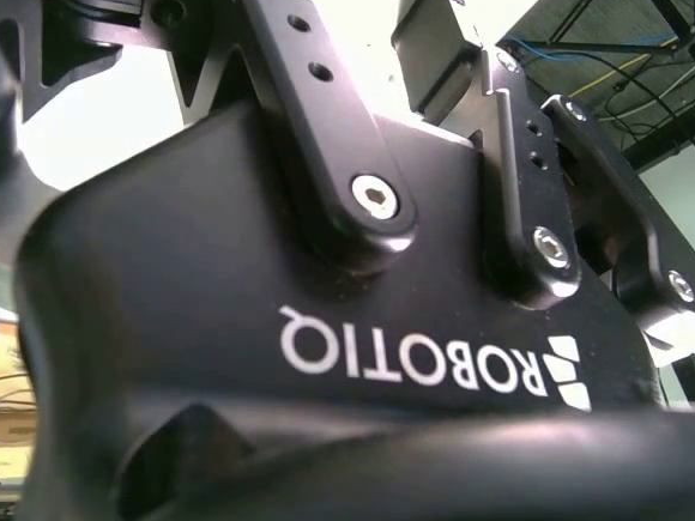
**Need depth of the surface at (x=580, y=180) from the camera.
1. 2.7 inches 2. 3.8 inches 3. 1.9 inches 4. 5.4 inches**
4

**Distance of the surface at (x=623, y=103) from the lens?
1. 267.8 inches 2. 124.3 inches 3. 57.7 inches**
3

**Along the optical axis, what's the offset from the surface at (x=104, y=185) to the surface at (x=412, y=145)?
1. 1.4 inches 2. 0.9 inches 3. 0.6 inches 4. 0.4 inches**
1

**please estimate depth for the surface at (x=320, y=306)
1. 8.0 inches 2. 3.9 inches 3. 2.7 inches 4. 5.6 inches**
3

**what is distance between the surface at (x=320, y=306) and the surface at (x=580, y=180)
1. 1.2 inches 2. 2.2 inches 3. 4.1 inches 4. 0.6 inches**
3

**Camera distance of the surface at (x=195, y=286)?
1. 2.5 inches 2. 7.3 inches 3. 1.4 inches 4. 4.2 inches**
1

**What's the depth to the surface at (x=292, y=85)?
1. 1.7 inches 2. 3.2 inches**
2

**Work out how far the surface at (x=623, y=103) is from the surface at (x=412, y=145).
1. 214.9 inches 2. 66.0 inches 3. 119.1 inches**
2

